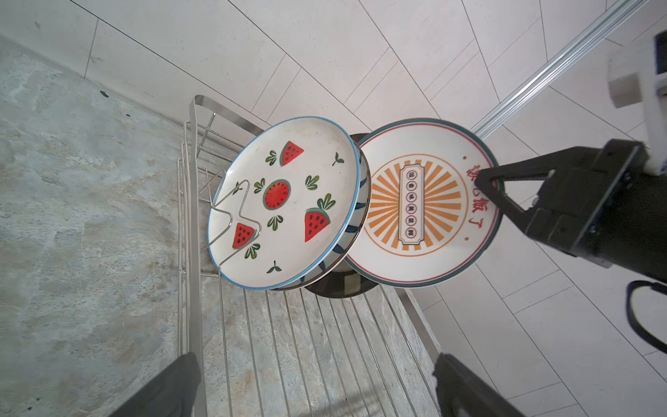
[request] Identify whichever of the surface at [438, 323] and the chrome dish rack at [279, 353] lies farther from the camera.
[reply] the surface at [438, 323]
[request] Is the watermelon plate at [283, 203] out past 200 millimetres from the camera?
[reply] yep
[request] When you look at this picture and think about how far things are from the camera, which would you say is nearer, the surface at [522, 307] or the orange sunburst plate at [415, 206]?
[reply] the orange sunburst plate at [415, 206]
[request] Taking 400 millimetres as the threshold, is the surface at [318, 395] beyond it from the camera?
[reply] nope
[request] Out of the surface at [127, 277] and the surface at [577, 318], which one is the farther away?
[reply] the surface at [577, 318]
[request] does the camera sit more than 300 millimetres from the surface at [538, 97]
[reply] yep
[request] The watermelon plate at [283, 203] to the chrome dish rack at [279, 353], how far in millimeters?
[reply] about 170 millimetres
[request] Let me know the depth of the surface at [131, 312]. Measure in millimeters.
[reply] about 210 millimetres
